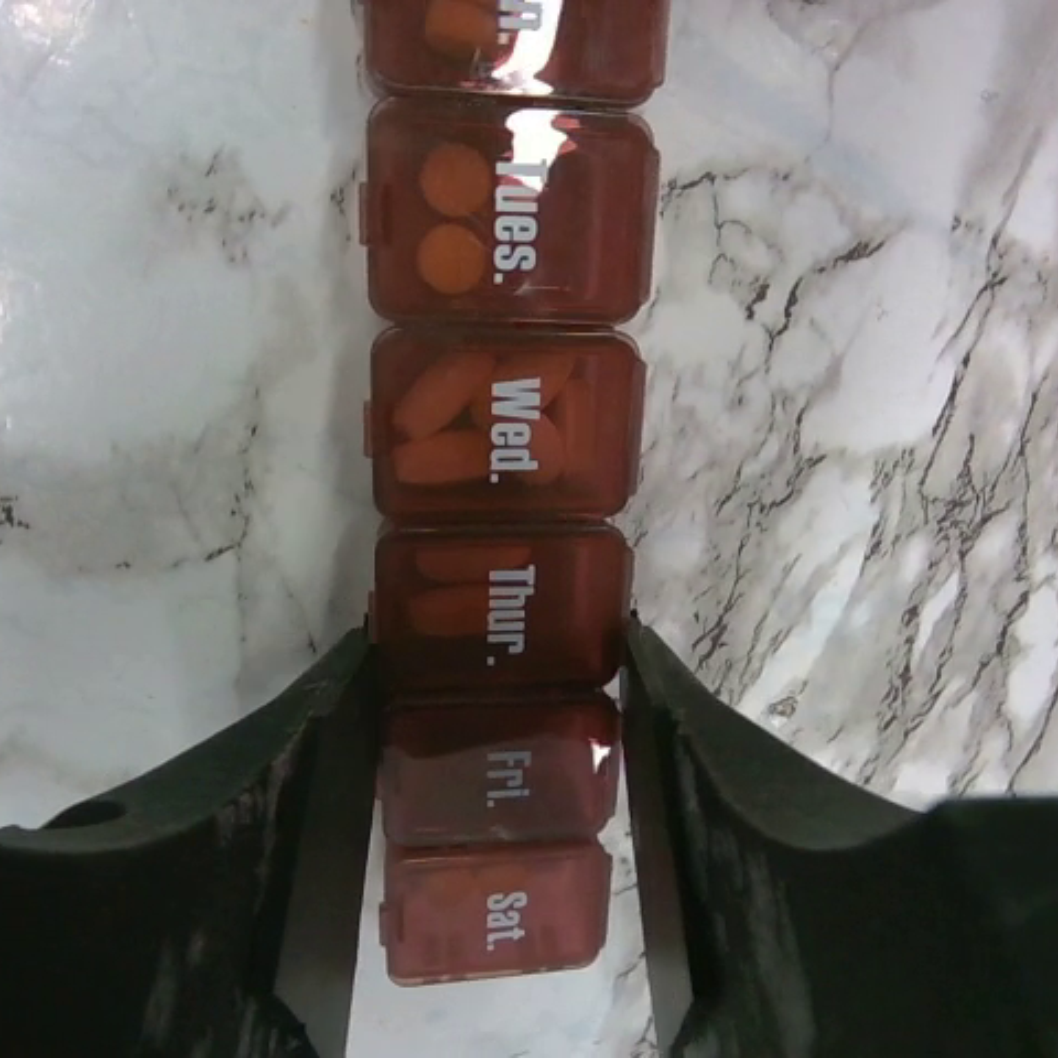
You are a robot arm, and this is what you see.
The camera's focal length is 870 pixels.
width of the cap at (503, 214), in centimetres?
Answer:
About 2.8 cm
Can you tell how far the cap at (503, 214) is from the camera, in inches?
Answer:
About 4.6 in
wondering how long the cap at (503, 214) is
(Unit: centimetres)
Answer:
About 4.1 cm
